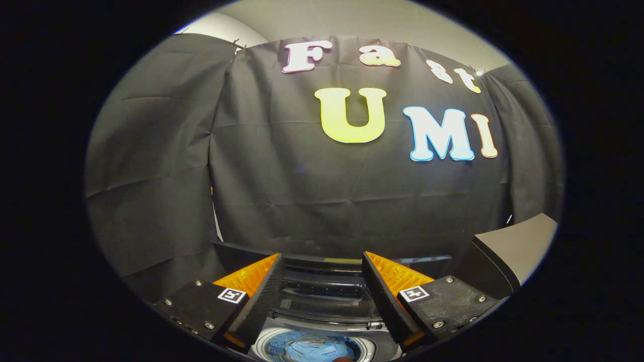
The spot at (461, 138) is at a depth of 0.560 metres.
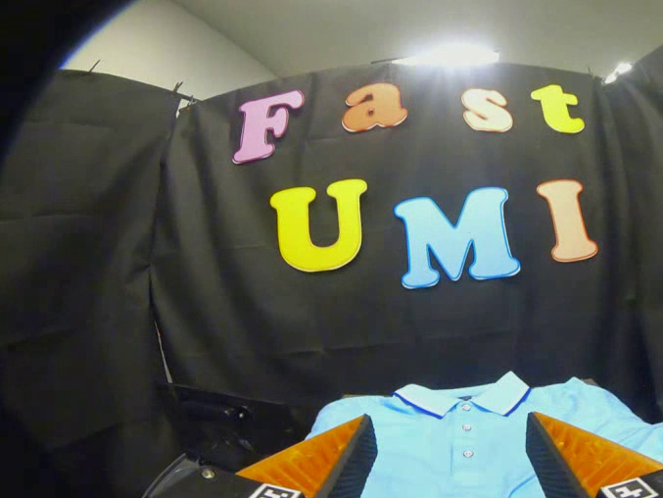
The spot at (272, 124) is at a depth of 1.129 metres.
